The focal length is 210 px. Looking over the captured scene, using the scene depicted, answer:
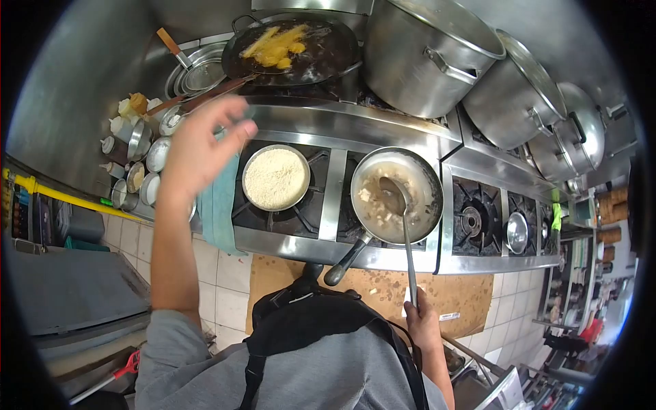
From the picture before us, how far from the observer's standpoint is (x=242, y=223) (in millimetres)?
615

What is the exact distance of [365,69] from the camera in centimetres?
49.1

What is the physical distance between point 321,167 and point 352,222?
0.20m

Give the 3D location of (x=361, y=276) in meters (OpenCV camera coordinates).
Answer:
(0.245, 0.469, 1.298)

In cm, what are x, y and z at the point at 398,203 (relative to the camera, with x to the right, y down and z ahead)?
(22.1, -0.1, 59.8)

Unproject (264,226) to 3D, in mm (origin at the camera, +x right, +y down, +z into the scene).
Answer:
(-184, 70, 628)

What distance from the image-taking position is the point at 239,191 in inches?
25.13

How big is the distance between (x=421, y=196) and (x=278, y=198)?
44.3 centimetres

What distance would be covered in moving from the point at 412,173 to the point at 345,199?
230 millimetres

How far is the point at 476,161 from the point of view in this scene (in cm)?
69.3

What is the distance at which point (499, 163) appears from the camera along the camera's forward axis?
672mm

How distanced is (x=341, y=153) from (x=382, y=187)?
0.605 feet

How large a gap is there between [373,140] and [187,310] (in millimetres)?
679

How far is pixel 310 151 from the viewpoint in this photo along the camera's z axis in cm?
67.9

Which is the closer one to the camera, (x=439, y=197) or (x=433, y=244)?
(x=439, y=197)

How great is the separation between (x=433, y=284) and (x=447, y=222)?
886mm

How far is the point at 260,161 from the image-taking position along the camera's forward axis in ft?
2.03

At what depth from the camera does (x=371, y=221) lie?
60.5 centimetres

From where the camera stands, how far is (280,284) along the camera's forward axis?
1.22 metres
